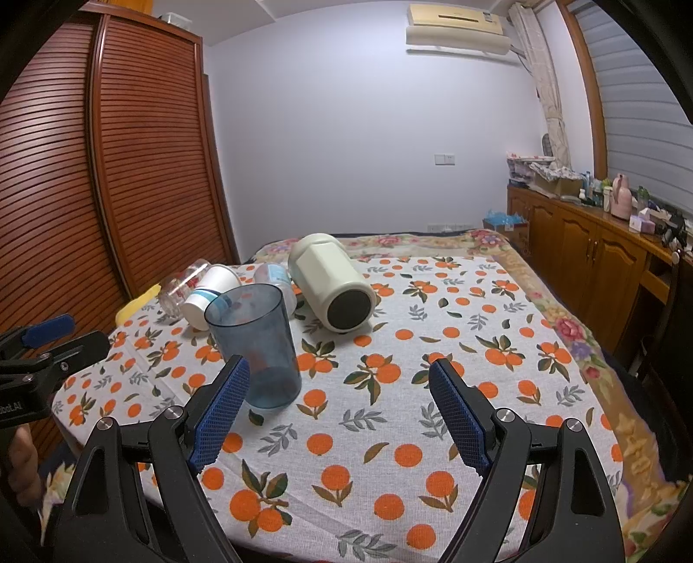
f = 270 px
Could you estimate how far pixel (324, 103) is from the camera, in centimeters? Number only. 181
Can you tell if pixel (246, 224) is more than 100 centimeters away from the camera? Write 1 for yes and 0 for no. 1
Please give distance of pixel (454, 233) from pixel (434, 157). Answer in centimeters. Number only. 89
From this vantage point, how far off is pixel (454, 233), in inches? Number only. 57
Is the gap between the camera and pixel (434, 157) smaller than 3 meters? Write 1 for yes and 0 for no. 1
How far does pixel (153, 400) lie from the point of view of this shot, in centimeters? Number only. 22
